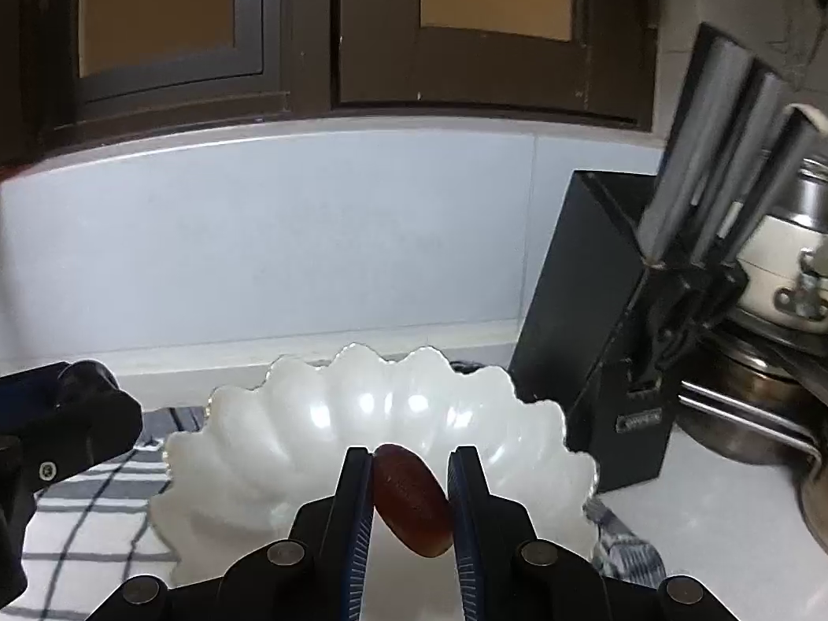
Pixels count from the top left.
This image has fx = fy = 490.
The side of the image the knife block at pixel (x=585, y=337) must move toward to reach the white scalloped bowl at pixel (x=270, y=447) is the left.
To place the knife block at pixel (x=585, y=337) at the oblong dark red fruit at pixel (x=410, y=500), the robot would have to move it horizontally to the left in the image.
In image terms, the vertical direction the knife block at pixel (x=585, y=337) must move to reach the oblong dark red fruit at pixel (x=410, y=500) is down.
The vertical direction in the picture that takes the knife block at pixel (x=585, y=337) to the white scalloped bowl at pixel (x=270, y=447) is down.
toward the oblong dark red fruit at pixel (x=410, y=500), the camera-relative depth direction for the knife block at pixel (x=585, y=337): closer
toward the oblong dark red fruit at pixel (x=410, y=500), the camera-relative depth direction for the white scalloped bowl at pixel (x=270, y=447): closer
